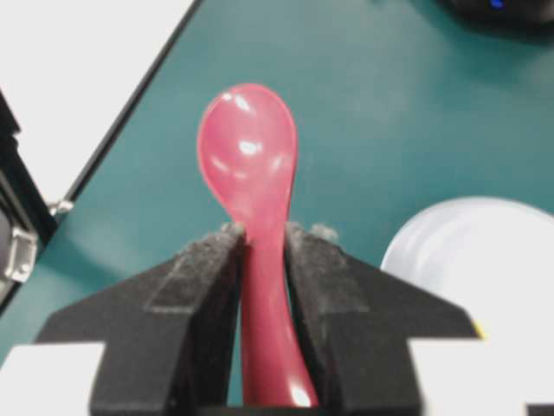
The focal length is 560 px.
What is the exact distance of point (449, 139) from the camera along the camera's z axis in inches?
19.03

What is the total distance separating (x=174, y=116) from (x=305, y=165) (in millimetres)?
124

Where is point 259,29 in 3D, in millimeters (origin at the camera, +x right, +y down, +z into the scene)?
(-14, -182, 552)

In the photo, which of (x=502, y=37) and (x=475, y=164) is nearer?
(x=475, y=164)

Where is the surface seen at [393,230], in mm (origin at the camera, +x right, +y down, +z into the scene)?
(93, 11, 437)

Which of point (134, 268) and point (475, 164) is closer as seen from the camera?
point (134, 268)

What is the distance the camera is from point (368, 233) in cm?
43.5

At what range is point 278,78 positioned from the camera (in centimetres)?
51.7

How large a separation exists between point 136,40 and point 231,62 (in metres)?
0.098

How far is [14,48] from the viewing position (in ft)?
1.734

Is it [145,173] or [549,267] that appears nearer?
[549,267]

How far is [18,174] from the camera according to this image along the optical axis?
367mm

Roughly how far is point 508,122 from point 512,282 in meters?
0.175

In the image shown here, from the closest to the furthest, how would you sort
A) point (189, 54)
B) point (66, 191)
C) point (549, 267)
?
point (549, 267)
point (66, 191)
point (189, 54)

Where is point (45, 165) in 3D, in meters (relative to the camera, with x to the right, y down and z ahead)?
(-0.184, -0.041, 0.453)

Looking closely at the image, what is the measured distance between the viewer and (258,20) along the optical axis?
559 millimetres

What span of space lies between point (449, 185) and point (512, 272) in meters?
0.100

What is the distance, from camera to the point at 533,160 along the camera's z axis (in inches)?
18.69

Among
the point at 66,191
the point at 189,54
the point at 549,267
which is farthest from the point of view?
the point at 189,54

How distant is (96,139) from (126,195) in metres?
0.064

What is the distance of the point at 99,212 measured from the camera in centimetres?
43.2

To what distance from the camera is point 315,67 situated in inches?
20.70

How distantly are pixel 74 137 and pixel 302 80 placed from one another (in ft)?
0.678
